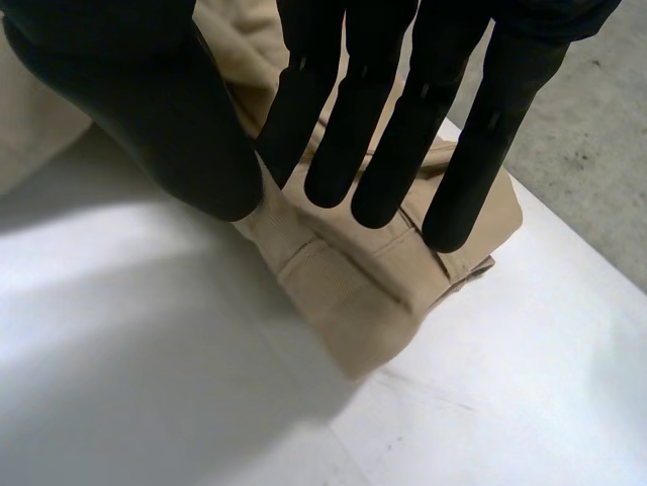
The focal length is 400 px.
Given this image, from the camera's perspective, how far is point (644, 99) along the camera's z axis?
480 millimetres

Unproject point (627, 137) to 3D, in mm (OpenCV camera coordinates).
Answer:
(387, -129, 497)

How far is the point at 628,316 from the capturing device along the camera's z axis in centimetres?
39.8

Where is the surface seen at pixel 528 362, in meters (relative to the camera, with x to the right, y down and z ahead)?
(0.123, 0.073, 0.234)

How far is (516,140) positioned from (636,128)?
0.138 m

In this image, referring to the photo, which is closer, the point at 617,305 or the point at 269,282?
the point at 269,282

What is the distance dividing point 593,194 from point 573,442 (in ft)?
1.425

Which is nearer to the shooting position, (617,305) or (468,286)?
(468,286)

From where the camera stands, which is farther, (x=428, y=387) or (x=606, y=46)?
(x=606, y=46)

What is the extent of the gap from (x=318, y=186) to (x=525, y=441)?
158mm

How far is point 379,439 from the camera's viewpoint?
0.146 meters

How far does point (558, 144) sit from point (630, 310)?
241mm

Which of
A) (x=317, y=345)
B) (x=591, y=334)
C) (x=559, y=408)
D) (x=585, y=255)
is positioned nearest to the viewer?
(x=317, y=345)

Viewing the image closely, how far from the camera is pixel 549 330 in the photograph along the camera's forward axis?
27.7cm

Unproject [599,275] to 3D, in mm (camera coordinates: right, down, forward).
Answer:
(316, 41, 445)

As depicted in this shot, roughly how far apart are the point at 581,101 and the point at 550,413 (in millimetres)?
465

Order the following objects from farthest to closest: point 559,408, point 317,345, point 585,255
point 585,255 > point 559,408 > point 317,345

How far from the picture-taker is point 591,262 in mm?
474

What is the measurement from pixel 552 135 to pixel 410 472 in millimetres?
545

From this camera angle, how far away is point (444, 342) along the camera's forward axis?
0.675 ft

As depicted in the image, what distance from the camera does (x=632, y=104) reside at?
48.8cm

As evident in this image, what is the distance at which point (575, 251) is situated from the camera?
18.30 inches

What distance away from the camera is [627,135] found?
496 millimetres
